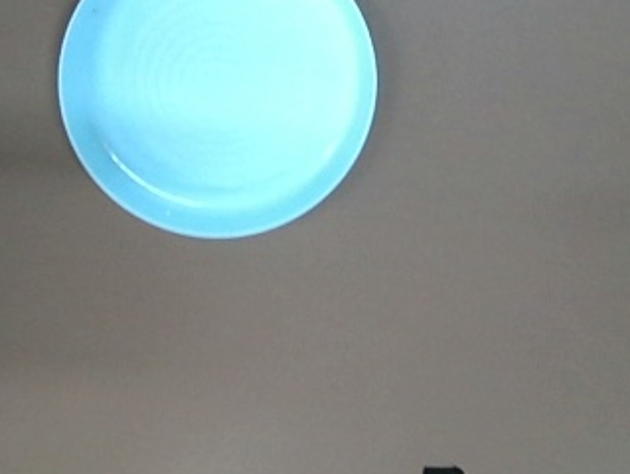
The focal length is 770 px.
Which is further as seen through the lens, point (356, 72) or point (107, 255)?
point (107, 255)

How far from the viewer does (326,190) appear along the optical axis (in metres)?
0.477

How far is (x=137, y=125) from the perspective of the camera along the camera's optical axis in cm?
45.7

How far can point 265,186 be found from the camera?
0.481 m

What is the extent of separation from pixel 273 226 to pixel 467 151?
0.130 m

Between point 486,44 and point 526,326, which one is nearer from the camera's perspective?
point 486,44

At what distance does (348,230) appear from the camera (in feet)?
1.646

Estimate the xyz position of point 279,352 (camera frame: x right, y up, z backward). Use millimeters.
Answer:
(-25, -80, -534)

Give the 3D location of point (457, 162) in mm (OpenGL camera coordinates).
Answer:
(89, 47, -490)

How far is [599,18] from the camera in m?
0.462

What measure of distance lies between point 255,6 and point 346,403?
0.937 feet

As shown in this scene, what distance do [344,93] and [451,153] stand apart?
0.079 meters

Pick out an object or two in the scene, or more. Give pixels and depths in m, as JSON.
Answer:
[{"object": "pale blue plate", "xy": [216, 81], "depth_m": 0.451}]

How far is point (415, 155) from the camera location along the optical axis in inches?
19.11

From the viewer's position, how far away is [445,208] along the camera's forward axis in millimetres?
502

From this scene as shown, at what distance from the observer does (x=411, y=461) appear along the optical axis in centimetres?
58.5

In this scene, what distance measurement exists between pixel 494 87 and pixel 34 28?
0.910 feet

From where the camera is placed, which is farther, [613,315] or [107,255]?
[613,315]
